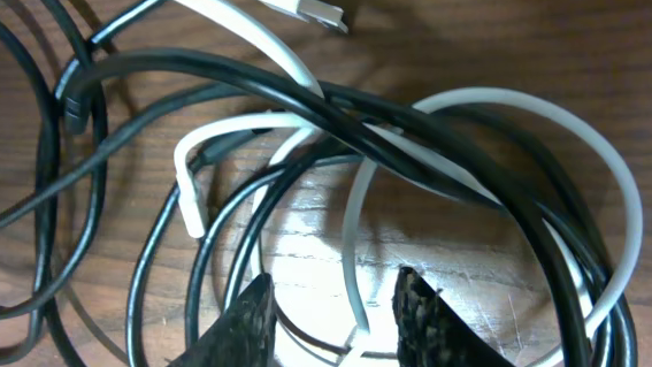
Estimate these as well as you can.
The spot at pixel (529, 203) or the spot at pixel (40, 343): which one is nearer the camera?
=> The spot at pixel (529, 203)
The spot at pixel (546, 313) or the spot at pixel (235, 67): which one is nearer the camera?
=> The spot at pixel (235, 67)
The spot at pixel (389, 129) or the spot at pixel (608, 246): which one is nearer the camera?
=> The spot at pixel (389, 129)
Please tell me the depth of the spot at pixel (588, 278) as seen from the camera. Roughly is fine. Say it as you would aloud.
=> Four inches
